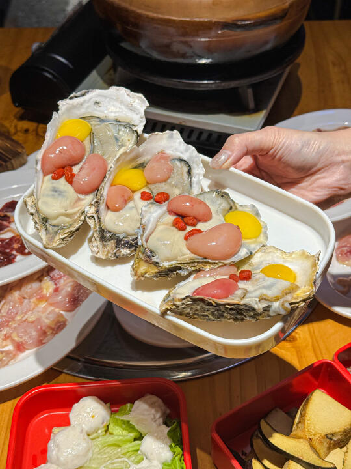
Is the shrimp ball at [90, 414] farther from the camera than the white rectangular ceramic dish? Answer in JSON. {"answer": true}
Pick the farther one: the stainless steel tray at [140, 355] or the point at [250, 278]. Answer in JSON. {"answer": "stainless steel tray at [140, 355]"}
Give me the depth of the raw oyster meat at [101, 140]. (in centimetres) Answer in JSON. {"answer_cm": 64.8}
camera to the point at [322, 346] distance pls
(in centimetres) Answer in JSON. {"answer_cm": 74.0}
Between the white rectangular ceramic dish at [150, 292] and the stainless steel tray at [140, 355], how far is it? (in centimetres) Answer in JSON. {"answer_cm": 17.4}
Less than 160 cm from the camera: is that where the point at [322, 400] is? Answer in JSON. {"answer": true}
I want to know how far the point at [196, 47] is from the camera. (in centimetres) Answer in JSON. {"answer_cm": 75.5}
